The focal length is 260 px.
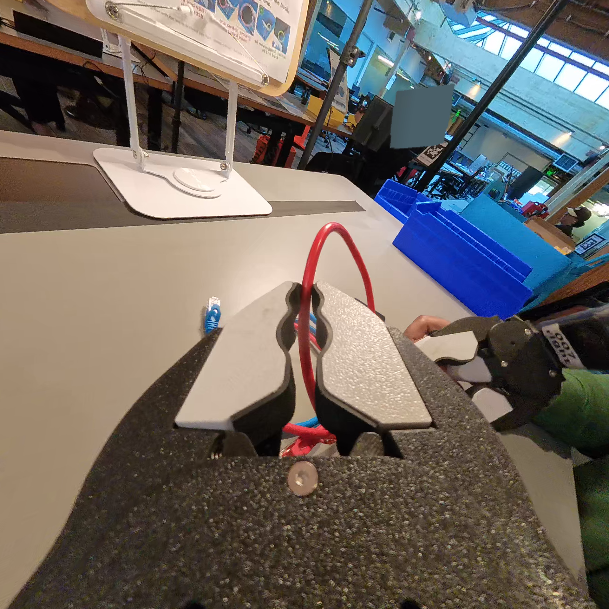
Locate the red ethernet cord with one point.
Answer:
(332,229)

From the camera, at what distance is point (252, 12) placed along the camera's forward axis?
340 mm

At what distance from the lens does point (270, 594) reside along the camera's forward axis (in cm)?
3.7

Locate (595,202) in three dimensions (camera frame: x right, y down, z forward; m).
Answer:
(5.345, -1.871, 4.688)

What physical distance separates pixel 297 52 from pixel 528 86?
7.316 m

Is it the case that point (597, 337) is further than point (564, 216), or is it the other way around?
point (564, 216)

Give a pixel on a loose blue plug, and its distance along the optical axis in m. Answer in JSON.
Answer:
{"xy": [211, 314], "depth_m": 0.245}

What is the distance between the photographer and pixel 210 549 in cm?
4.1

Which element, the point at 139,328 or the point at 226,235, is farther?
the point at 226,235

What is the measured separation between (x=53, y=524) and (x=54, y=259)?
0.203m

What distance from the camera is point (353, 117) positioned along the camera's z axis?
267.1 centimetres

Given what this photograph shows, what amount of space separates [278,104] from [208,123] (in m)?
1.943

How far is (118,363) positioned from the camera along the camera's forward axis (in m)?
0.196

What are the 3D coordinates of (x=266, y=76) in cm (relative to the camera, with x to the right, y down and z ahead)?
(-5.6, -33.9, 38.0)

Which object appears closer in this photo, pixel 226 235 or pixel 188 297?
pixel 188 297

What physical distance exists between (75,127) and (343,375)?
270.3 centimetres

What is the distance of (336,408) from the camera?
68mm

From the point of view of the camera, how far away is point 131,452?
5.7 cm

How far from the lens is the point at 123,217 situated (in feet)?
0.980
